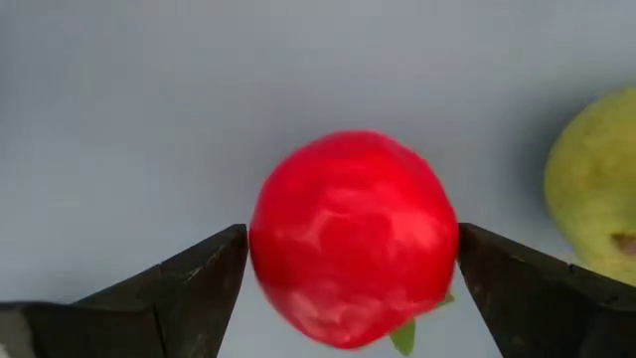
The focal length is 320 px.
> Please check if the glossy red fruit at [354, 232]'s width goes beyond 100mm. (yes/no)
no
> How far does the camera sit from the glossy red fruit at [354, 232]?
84mm
